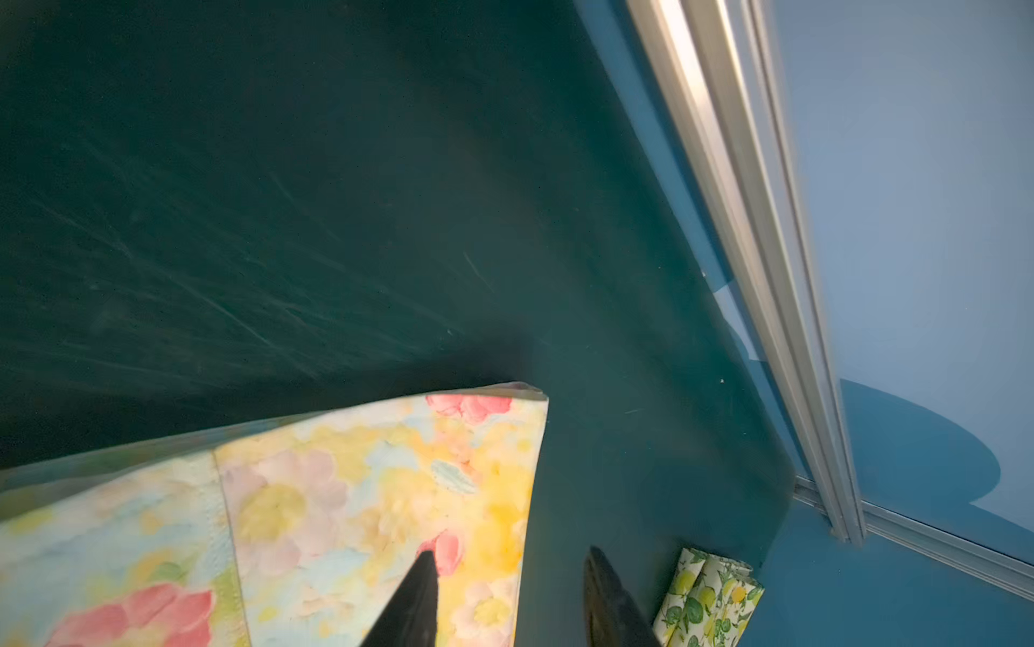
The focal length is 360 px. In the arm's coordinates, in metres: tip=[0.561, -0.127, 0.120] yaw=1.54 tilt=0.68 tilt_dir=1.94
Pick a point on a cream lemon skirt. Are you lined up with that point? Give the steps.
Cream lemon skirt: pixel (707, 599)
Going straight down, the gripper lands at: (403, 446)
Gap right in the picture ≈ 0.311 m
Gap up in the picture ≈ -0.257 m
Picture right, in the arm's axes = (cos(yaw), sin(yaw)) = (cos(1.54), sin(1.54)) = (0.031, 1.000)
Picture up, in the arm's axes = (-sin(yaw), cos(yaw)) = (-1.000, 0.031)
Move = gap right · picture right + gap up · picture up = 0.311 · (0.031, 1.000) + (-0.257) · (-1.000, 0.031) = (0.267, 0.303) m
Target = tip + move = (0.561, -0.127) + (0.267, 0.303) = (0.828, 0.176) m
Distance to move = √(0.267² + 0.303²) = 0.404 m
Lined up (within 0.02 m)? 0.404 ≥ 0.02, so no
